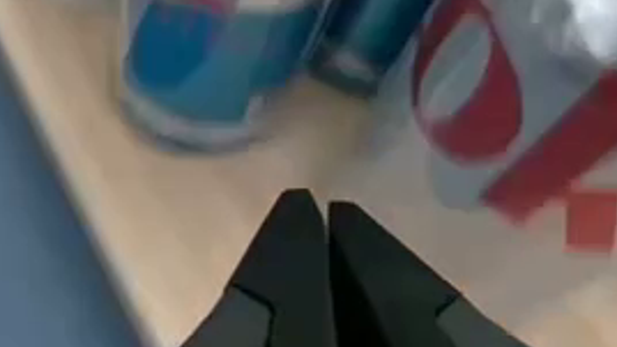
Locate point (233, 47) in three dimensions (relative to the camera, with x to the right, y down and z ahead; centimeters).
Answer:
(-1.7, -2.9, 16.6)

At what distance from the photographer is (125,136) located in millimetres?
210

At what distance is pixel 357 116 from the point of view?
229 mm

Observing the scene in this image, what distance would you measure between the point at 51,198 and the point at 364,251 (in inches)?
7.15

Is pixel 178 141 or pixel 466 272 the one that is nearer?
pixel 466 272

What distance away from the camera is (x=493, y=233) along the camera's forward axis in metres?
0.155

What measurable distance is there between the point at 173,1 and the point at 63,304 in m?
0.115

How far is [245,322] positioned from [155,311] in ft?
0.416

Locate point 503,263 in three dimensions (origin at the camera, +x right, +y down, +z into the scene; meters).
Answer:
(0.040, 0.019, 0.162)

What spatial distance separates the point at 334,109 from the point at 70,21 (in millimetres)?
86

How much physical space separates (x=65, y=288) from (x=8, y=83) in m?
0.080

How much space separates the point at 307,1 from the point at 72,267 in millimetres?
127

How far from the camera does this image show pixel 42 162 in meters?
0.249

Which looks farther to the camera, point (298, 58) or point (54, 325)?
point (54, 325)

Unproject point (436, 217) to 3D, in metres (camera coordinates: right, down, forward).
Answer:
(0.027, 0.009, 0.162)

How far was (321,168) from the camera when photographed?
0.219 m

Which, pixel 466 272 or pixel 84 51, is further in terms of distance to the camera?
pixel 84 51

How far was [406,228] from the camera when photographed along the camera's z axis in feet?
0.562

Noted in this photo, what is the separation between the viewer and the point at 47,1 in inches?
8.69

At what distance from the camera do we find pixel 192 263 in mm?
199

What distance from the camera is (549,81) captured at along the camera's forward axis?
12.0 cm
